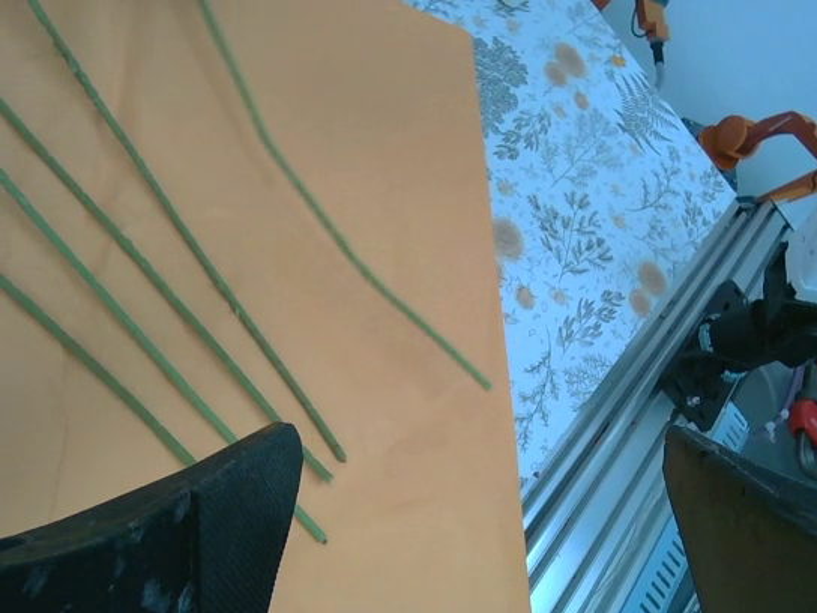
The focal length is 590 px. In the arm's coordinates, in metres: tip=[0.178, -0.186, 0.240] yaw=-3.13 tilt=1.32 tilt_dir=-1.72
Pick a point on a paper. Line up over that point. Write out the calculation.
Paper: pixel (412, 604)
Going straight down, the gripper lands at: (277, 533)
Offset right in the picture ≈ 0.088 m
Offset up in the picture ≈ -0.037 m
Picture right, in the arm's axes = (cos(yaw), sin(yaw)) = (cos(-3.13), sin(-3.13)) = (-1.000, -0.012)
Picture up, in the arm's axes = (-sin(yaw), cos(yaw)) = (0.012, -1.000)
Move = offset right × picture right + offset up × picture up = 0.088 × (-1.000, -0.012) + (-0.037) × (0.012, -1.000) = (-0.088, 0.036) m
Goal = tip + move = (0.178, -0.186) + (-0.088, 0.036) = (0.090, -0.150) m
Length of the move = √((-0.088)² + 0.036²) = 0.095 m
Already lined up (within 0.02 m)? 0.095 ≥ 0.02, so no
